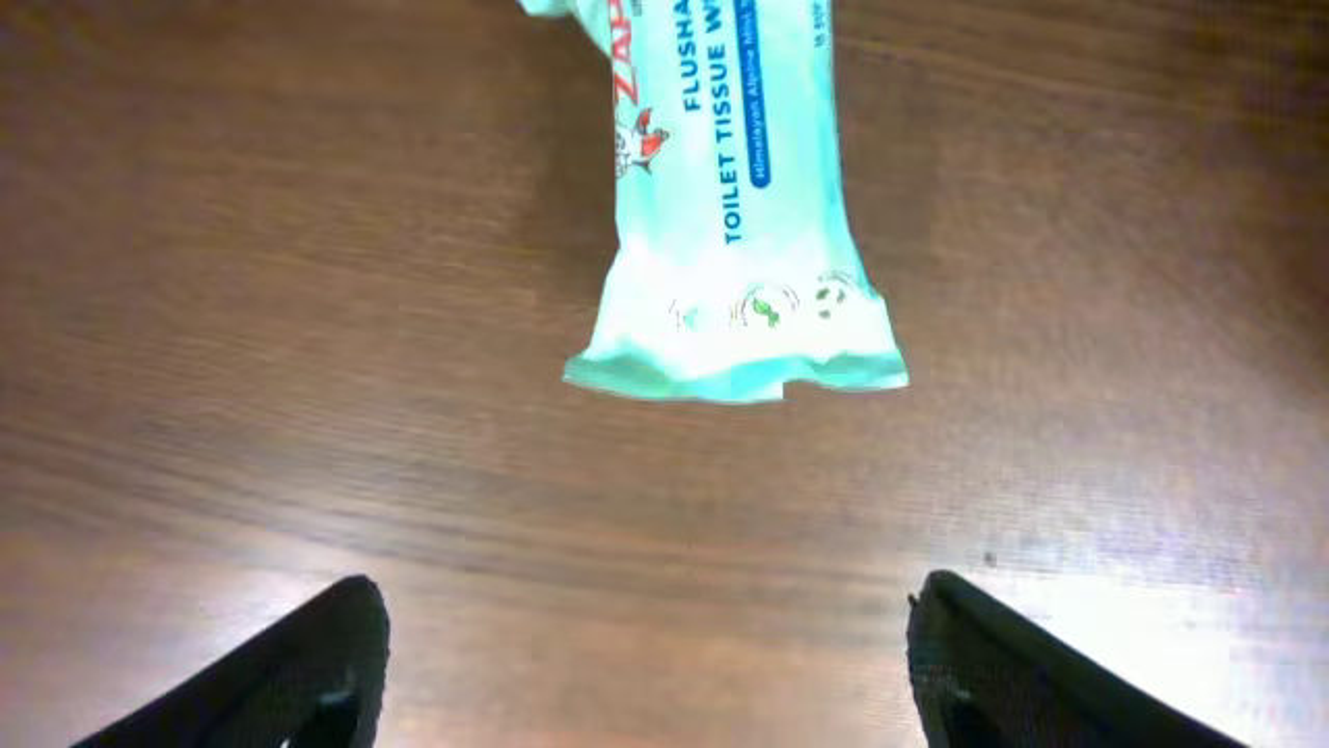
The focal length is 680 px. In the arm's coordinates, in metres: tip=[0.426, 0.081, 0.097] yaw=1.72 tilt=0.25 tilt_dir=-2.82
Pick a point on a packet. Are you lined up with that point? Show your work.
Packet: at (740, 304)
Where the gripper would land: (681, 418)
Error right in the picture ≈ 0.014 m
Error up in the picture ≈ 0.038 m
Picture right, in the arm's axes = (cos(yaw), sin(yaw)) = (cos(1.72), sin(1.72)) = (-0.149, 0.989)
Picture up, in the arm's axes = (-sin(yaw), cos(yaw)) = (-0.989, -0.149)
Move = error right × picture right + error up × picture up = 0.014 × (-0.149, 0.989) + 0.038 × (-0.989, -0.149) = (-0.040, 0.008) m
Goal = tip + move = (0.426, 0.081) + (-0.040, 0.008) = (0.386, 0.089) m
Distance to move = √((-0.040)² + 0.008²) = 0.041 m
Lined up (within 0.02 m)? 0.041 ≥ 0.02, so no
